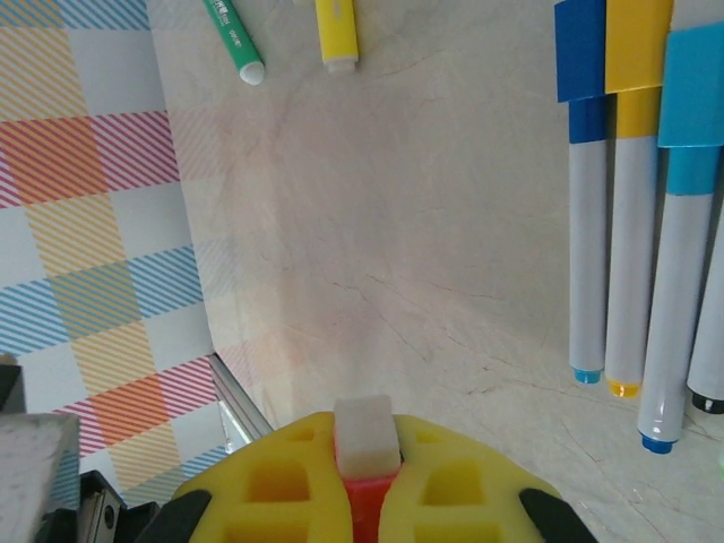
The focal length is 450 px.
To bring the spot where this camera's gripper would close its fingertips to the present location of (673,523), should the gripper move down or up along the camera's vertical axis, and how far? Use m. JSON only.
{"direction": "down", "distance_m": 0.040}

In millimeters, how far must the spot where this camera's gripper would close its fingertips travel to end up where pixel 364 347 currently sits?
169

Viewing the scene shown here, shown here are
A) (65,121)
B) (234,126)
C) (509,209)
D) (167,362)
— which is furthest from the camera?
(167,362)

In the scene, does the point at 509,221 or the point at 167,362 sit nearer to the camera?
the point at 509,221

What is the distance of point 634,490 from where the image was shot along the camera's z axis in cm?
14.1

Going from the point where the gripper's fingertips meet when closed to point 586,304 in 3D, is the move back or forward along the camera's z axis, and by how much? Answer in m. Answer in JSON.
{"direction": "forward", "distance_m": 0.039}

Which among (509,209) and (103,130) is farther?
(103,130)

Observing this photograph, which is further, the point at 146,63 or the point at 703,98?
the point at 146,63

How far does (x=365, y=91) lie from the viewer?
0.199 metres

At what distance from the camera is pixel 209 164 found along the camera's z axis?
416mm

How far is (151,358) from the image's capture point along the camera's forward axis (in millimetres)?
612

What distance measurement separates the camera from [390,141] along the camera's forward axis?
0.637 feet

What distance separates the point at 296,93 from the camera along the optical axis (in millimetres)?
249

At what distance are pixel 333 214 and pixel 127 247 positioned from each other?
16.06 inches

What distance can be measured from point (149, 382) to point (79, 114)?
1.170ft

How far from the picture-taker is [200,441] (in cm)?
70.0

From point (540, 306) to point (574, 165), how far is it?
51mm

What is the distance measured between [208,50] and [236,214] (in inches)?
5.14

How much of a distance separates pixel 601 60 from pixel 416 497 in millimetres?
107

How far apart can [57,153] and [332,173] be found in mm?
408

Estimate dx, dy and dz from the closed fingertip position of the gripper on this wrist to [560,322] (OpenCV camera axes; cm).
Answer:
(6.6, -1.8, 5.5)

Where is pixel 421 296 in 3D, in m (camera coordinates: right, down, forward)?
(0.030, 0.011, 0.206)

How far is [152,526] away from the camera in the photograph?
2.15 inches

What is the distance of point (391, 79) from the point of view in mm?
183

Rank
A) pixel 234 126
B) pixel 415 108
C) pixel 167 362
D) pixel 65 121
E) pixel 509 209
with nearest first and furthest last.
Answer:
pixel 509 209 < pixel 415 108 < pixel 234 126 < pixel 65 121 < pixel 167 362

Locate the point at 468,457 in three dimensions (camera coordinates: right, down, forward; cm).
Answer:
(1.8, 2.9, 7.0)

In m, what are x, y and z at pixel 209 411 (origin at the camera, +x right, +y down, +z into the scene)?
(-0.230, 0.216, 0.693)
